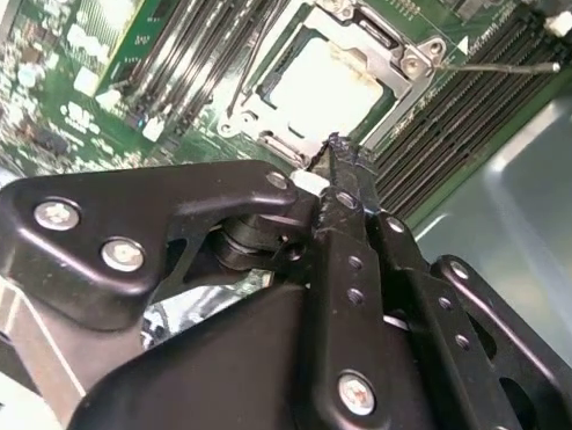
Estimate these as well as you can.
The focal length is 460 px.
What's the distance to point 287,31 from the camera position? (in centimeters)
Approximately 20.6cm.
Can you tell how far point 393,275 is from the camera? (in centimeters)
10.4cm.
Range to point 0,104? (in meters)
That's 0.237m.
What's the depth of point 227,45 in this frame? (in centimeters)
That's 21.0cm.
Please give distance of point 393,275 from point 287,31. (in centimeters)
Best guess: 14.2cm.
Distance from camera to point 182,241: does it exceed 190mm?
no
